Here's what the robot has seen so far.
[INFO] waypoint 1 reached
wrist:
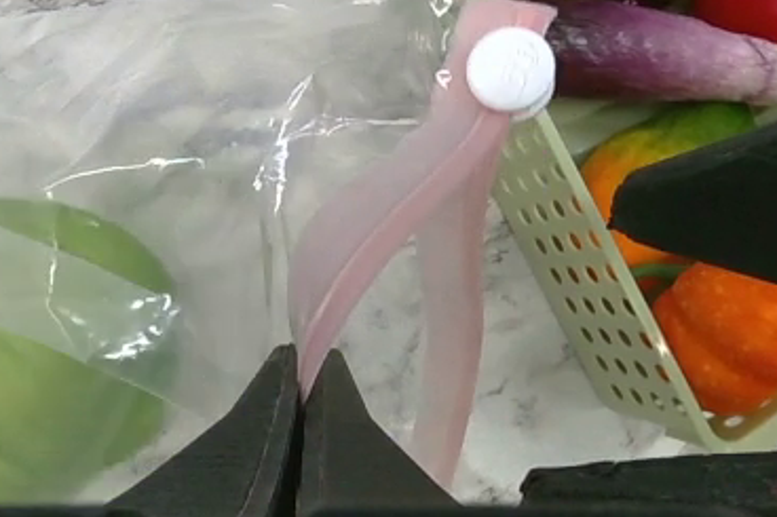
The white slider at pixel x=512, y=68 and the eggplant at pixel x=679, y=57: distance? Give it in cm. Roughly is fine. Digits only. 23
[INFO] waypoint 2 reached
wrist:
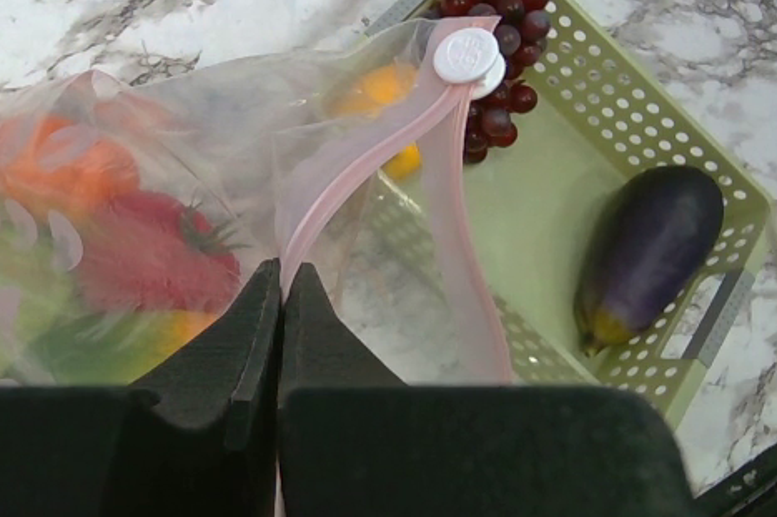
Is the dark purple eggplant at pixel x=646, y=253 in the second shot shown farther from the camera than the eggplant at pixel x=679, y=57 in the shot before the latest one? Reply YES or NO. YES
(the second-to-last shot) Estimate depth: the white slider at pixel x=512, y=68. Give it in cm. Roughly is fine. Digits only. 15
